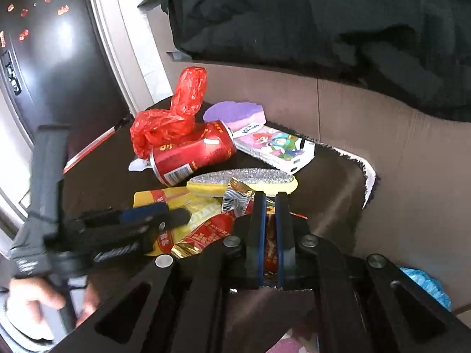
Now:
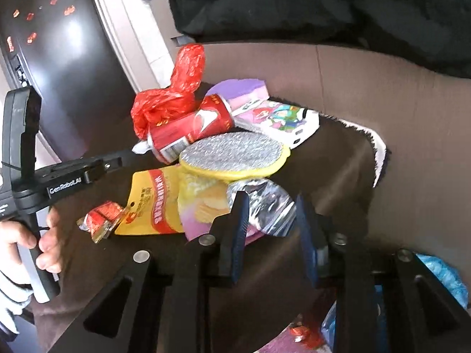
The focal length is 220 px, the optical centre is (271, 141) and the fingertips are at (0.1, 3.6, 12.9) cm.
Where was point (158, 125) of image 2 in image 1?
[162, 149]
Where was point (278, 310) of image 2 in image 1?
[280, 316]
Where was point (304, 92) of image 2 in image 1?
[301, 119]
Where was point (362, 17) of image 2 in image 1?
[365, 61]
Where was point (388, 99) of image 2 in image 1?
[381, 133]
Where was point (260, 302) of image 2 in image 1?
[266, 313]
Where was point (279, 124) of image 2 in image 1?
[279, 151]
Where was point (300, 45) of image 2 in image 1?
[301, 77]
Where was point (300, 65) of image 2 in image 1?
[299, 94]
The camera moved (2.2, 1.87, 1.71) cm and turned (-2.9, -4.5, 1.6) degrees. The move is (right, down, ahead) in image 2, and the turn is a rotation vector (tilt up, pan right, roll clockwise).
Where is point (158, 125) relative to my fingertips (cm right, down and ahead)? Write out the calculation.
Match in image 1: (162, 149)
Lens distortion: large, but it mostly cancels out here
Without the rotation = (162, 149) rotated by (2.9, 4.5, -1.6) degrees = (183, 140)
Shift in x = 183 - 158 = 25 px
Pixels from centre = 183 - 271 = -88 px
Depth = (focal length · move right - pixels from centre · move ahead) / shift = (220 · 2.2 - (-88) · 1.71) / 25 = (484 - (-150.48)) / 25 = 634.48 / 25 = 25.4 cm
Right of the camera ≈ -14.5 cm
Down from the camera ≈ -2.0 cm
Offset = (right, down, depth) - fingertips = (-14.5, -2.0, 25.4) - (0.1, 3.6, 12.9) = (-14.6, -5.6, 12.5) cm
Is that point where the fingertips would close? no
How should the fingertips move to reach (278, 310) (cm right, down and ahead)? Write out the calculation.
Match in image 1: (280, 316)
Lens distortion: too large to triangulate
Estimated depth ≈ 18.5 cm
Right of the camera ≈ 0.7 cm
Down from the camera ≈ 18.2 cm
Offset = (right, down, depth) - fingertips = (0.7, 18.2, 18.5) - (0.1, 3.6, 12.9) = (0.6, 14.6, 5.6) cm
Is that point where the fingertips would close? no
